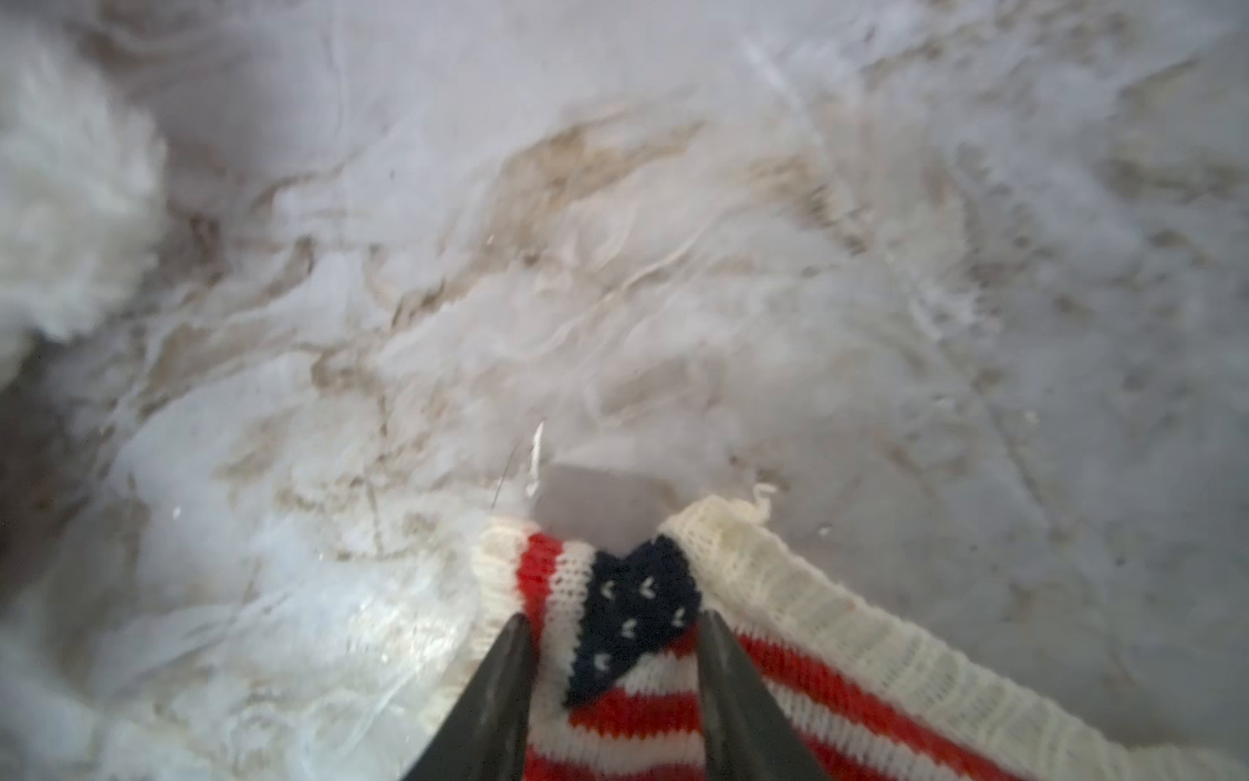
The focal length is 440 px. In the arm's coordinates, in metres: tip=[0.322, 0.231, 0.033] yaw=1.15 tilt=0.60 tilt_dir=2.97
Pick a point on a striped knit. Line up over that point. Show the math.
Striped knit: at (895, 711)
Where the gripper would land: (609, 636)
Offset right in the image ≈ 0.061 m
Offset up in the image ≈ -0.016 m
Image right, in the arm's axes = (cos(yaw), sin(yaw)) = (cos(1.15), sin(1.15)) = (0.408, 0.913)
Image up, in the arm's axes = (-sin(yaw), cos(yaw)) = (-0.913, 0.408)
Move = offset right · image right + offset up · image up = 0.061 · (0.408, 0.913) + (-0.016) · (-0.913, 0.408) = (0.039, 0.049) m
New position = tip + move = (0.322, 0.231) + (0.039, 0.049) = (0.361, 0.280) m
Distance to move = √(0.039² + 0.049²) = 0.063 m
Lined up before the move (within 0.02 m)? 0.063 ≥ 0.02, so no
